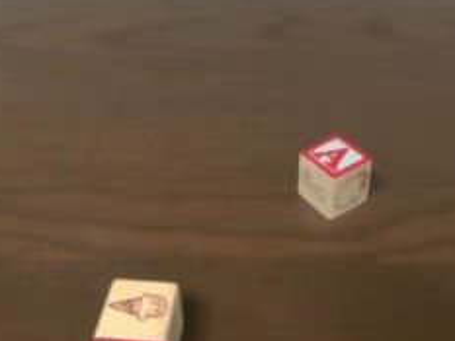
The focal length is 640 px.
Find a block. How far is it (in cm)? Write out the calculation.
Position in the image: (139, 320)
Endpoints: (97, 327), (180, 334)
Size in pixels = √((180 - 97)² + (334 - 327)²) = 83 px
Real size ≈ 3.4 cm
Distance = focal length × real size / size in pixels = 640 × 3.4 / 83 = 26.2 cm
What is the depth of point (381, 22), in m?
0.56
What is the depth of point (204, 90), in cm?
46.5
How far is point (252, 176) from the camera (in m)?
0.38
